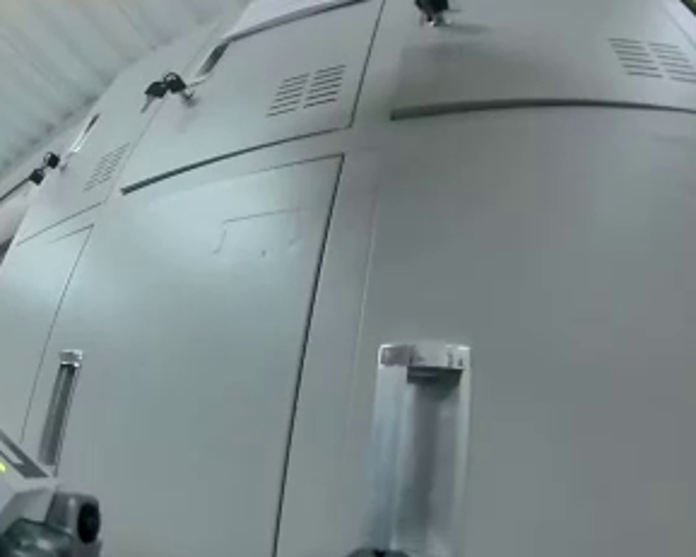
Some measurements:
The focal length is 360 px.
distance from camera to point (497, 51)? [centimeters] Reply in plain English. It's roughly 27.0 cm from the lens.
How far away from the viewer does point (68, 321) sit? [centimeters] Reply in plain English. The camera is 29.7 cm from point (68, 321).
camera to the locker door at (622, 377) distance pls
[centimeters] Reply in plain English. Depth: 12.8 cm.
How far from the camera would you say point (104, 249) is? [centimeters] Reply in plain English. 32.6 cm or so.
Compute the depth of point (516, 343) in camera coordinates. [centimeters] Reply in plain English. I'd say 15.3 cm.
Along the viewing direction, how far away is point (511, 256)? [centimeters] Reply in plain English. Close to 17.6 cm.
